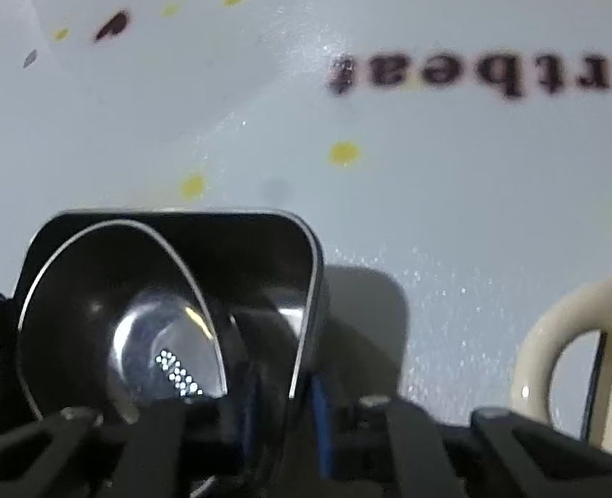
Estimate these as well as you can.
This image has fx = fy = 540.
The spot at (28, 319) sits 175 mm from the camera.
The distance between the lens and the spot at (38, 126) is 330 mm.
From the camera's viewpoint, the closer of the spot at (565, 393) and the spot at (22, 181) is the spot at (565, 393).
